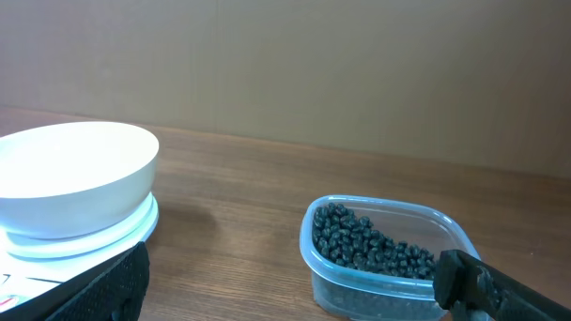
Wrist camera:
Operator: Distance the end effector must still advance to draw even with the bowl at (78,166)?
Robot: 0.256 m.
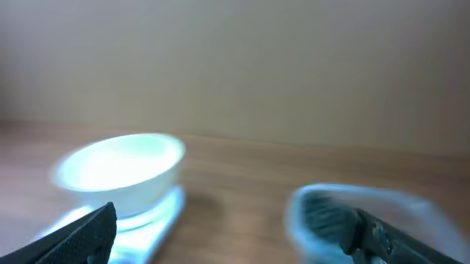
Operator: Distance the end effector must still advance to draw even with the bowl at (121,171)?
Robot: 0.273 m.
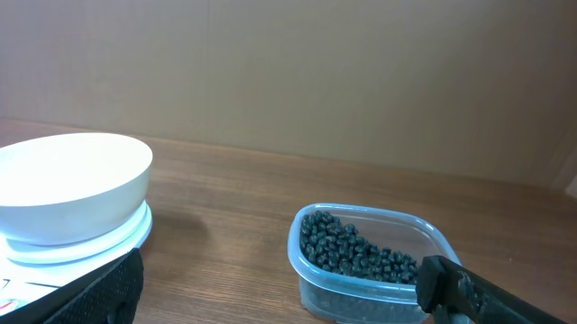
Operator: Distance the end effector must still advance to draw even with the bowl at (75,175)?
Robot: 0.256 m.
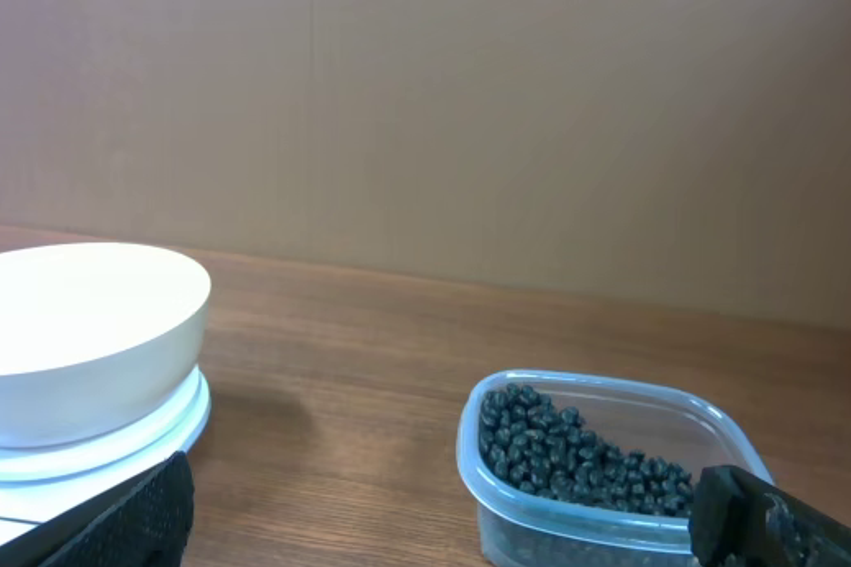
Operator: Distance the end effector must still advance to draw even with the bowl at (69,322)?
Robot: 0.256 m.
